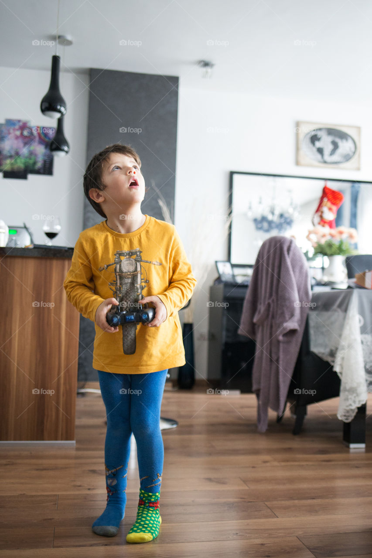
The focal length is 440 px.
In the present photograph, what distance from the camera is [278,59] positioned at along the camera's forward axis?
332 centimetres

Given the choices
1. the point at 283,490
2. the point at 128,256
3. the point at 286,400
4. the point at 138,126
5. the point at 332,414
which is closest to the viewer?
the point at 128,256

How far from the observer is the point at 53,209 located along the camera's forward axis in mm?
3605

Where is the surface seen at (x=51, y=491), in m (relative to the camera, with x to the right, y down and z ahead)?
(-0.43, 0.69, 1.43)

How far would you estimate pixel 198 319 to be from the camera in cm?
377

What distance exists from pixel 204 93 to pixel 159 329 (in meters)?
3.23

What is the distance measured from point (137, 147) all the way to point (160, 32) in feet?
2.86

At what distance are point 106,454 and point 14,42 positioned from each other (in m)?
3.15

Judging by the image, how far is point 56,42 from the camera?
3186 millimetres

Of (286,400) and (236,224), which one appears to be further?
(236,224)

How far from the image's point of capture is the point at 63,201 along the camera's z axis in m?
3.62

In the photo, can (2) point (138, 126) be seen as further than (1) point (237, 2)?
Yes

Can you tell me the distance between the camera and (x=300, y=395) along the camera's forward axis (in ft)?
7.12

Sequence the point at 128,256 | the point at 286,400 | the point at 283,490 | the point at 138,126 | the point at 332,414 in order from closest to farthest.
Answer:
the point at 128,256
the point at 283,490
the point at 286,400
the point at 332,414
the point at 138,126

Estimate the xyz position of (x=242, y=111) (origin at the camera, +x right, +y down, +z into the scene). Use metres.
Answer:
(0.50, -1.48, 3.92)

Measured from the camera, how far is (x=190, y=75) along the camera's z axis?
3.62 metres

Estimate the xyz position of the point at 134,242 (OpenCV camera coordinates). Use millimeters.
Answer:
(-140, -99, 1192)

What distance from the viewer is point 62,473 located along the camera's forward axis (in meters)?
1.58

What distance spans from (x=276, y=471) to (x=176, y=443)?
49 centimetres

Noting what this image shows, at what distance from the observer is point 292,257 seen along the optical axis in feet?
7.22

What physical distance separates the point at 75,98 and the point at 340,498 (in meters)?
3.43

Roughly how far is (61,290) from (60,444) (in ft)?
2.14

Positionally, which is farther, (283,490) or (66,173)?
(66,173)
